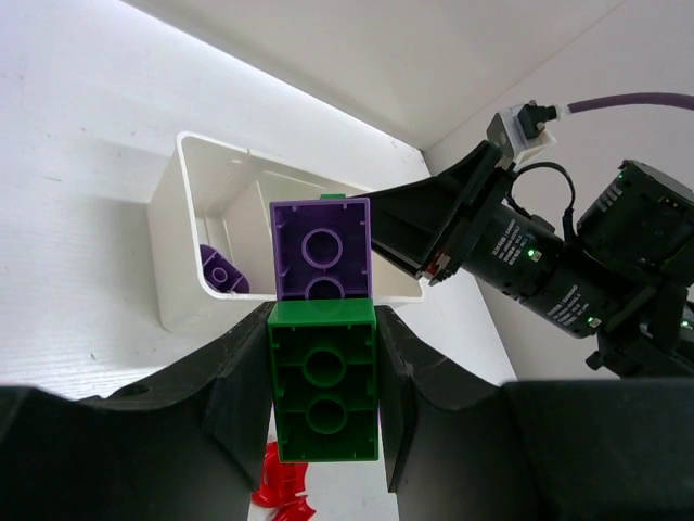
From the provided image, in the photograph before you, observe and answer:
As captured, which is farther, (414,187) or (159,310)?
(159,310)

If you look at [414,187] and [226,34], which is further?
[226,34]

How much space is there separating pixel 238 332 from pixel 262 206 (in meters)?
0.287

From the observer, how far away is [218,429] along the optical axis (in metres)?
0.074

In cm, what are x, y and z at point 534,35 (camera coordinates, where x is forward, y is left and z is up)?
(74.4, -32.8, 41.0)

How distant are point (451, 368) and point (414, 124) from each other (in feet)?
2.857

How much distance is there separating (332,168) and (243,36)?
0.727 feet

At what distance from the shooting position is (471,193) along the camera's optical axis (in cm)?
28.7

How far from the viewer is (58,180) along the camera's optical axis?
0.335m

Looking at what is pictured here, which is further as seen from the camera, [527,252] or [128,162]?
[128,162]

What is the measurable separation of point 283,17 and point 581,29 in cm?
55.2

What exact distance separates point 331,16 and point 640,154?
54.6 centimetres

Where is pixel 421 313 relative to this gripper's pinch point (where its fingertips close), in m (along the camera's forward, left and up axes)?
(0.481, -0.113, -0.053)

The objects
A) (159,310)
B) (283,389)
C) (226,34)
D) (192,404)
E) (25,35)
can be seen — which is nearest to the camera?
(192,404)

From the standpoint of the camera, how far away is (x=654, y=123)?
688 millimetres

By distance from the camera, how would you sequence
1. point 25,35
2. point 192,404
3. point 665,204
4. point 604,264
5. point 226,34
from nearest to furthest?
point 192,404
point 665,204
point 604,264
point 25,35
point 226,34

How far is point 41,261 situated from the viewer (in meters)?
0.301

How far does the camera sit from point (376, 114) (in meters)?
0.827

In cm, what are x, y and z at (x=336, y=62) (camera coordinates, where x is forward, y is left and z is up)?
(68.3, 2.0, 33.0)

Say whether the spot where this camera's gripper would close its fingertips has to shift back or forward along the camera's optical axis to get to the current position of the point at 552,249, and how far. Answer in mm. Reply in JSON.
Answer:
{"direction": "forward", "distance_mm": 142}

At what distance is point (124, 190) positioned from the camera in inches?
14.70

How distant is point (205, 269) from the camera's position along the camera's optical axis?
34.7 centimetres

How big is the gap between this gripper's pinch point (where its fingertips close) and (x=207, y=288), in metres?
0.154

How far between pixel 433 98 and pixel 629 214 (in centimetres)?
64.8

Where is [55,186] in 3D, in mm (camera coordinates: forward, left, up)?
(332, 232, 64)

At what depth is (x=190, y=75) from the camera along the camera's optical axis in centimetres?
50.8

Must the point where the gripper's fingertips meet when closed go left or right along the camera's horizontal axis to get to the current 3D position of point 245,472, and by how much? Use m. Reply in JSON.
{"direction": "left", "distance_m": 0.017}
